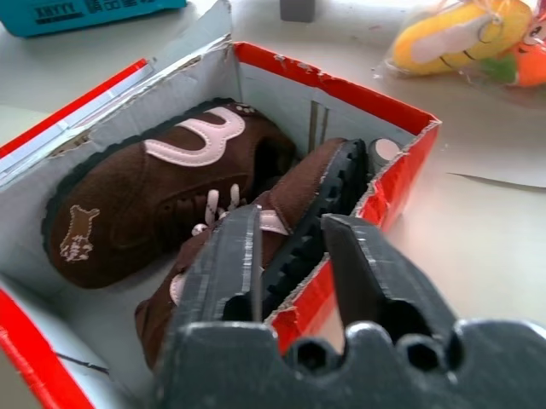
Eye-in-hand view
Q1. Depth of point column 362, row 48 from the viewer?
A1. It's roughly 33.2 centimeters from the lens.

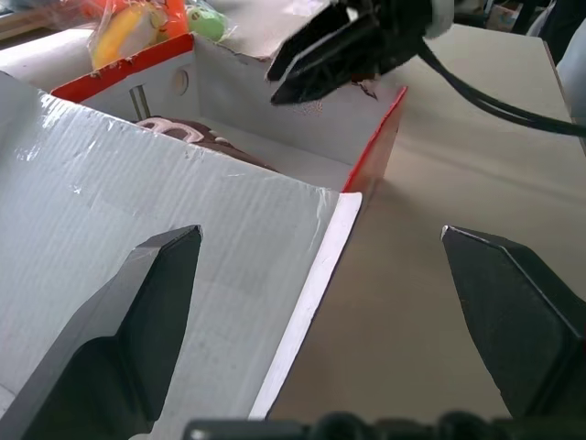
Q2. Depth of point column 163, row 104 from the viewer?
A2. It's roughly 30.5 centimeters from the lens.

